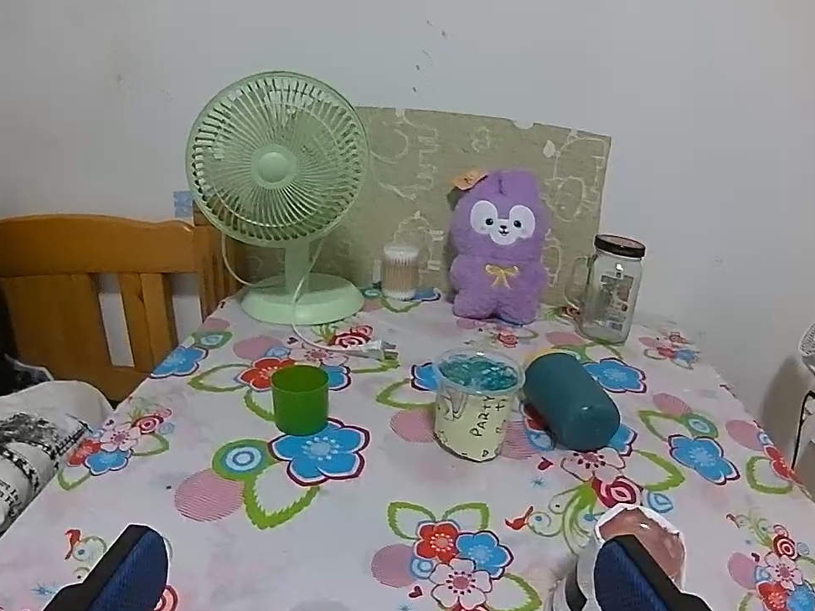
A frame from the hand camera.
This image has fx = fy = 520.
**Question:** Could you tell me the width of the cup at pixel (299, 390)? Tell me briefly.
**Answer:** The breadth of the cup at pixel (299, 390) is about 5 cm.

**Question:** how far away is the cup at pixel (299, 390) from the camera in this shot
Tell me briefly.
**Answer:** From the viewpoint of this photo, the cup at pixel (299, 390) is 48 cm away.

